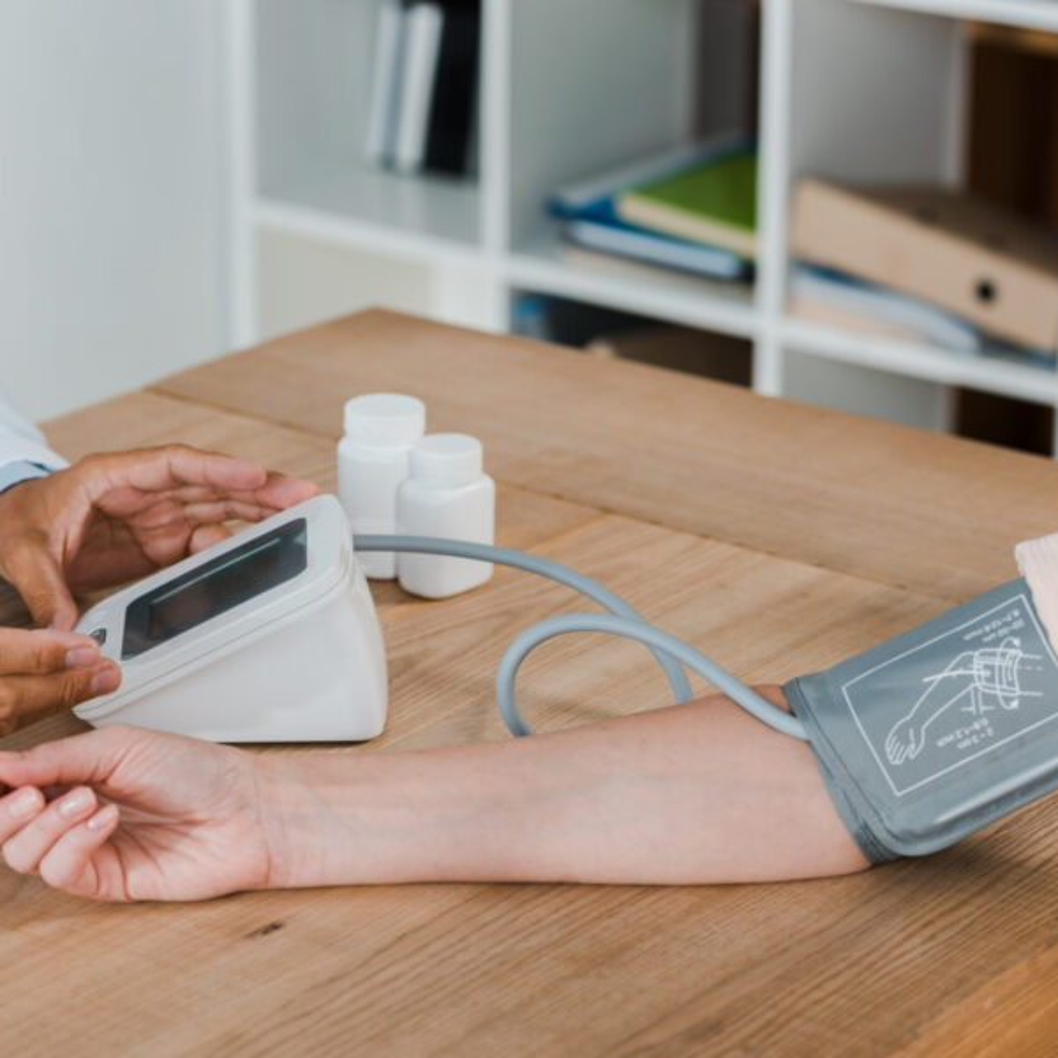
Check whether the white monitor device @ x=249, y=637 measures more than 0.2 feet from side to side.

yep

What is the depth value of the gray rubber tube @ x=589, y=623, in feet? Round it.

5

For a 0.2 feet opening, is the white pill bottle @ x=376, y=466 narrow enough?

yep

